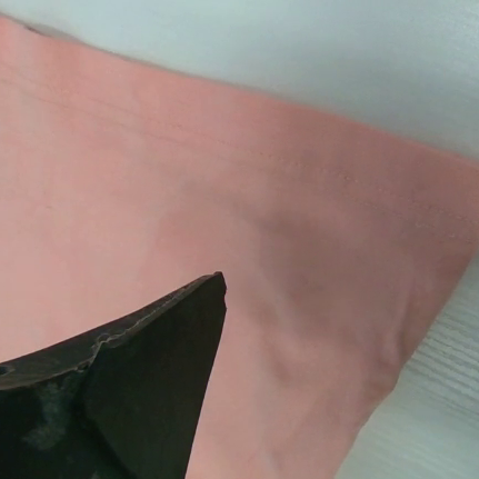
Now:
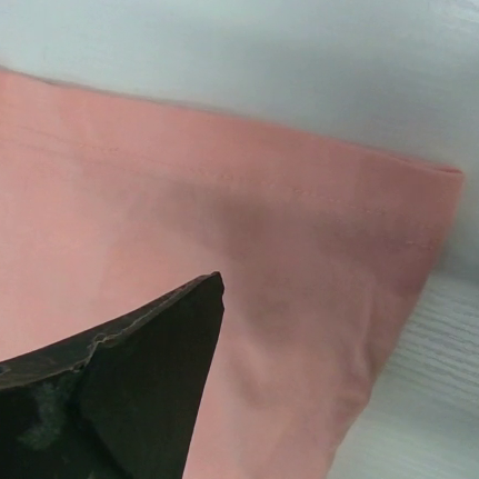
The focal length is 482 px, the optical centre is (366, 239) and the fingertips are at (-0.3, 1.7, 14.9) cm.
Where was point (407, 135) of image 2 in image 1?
[459, 133]
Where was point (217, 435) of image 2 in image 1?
[241, 409]
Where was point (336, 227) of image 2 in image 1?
[382, 216]
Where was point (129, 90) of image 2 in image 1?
[202, 73]
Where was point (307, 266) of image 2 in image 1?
[349, 251]
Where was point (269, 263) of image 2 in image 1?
[313, 246]
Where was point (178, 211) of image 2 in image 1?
[230, 189]
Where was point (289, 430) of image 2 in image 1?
[314, 409]
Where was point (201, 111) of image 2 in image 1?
[265, 97]
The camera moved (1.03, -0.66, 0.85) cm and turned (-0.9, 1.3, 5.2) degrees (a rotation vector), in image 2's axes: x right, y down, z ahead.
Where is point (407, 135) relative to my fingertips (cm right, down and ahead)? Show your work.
Same point in image 1: (459, 133)
Lens distortion: small
With the camera's turn undone = (459, 133) rotated by (0.9, -1.3, -5.2) degrees = (438, 118)
Shift in x = 438 − 407 = 31 px
Pixels from centre = 438 − 366 = 72 px
Depth = (focal length × move right − pixels from centre × move ahead) / shift = (482 × 1.03 − 72 × 0.85) / 31 = (496.46 − 61.2) / 31 = 435.26 / 31 = 14.0 cm
Right of the camera = (x − centre x) × depth / focal length = (407 − 366) × 14.0 / 482 = 1.2 cm
Down from the camera = (y − centre y) × depth / focal length = (135 − 239) × 14.0 / 482 = -3.0 cm
From the fingertips = (right, down, depth) − fingertips = (1.2, -3.0, 14.0) − (-0.3, 1.7, 14.9) = (1.5, -4.7, -0.9) cm
If I closed now, would that point be between the fingertips? no
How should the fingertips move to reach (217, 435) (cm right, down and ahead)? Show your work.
Same point in image 1: (241, 409)
Lens distortion: small
With the camera's turn undone = (241, 409) rotated by (0.9, -1.3, -5.2) degrees = (246, 413)
Shift in x = 246 − 217 = 29 px
Pixels from centre = 246 − 366 = -120 px
Depth = (focal length × move right − pixels from centre × move ahead) / shift = (482 × 1.03 − (-120) × 0.85) / 29 = (496.46 − (-102)) / 29 = 598.46 / 29 = 20.6 cm
Right of the camera = (x − centre x) × depth / focal length = (217 − 366) × 20.6 / 482 = -6.4 cm
Down from the camera = (y − centre y) × depth / focal length = (435 − 239) × 20.6 / 482 = 8.4 cm
From the fingertips = (right, down, depth) − fingertips = (-6.4, 8.4, 20.6) − (-0.3, 1.7, 14.9) = (-6.1, 6.7, 5.7) cm
If I closed now, would that point be between the fingertips? no
